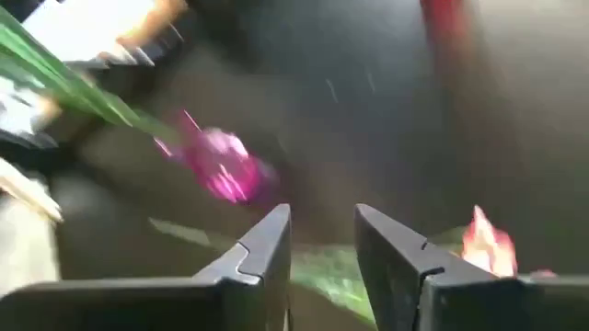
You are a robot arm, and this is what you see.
viewer distance to the green stem at (328, 270)	27.8 cm
range the point at (282, 20) to the green stem at (328, 270)	33.5 cm
the point at (117, 214) camera distance	39.3 cm
distance camera to the point at (433, 148)	28.6 cm
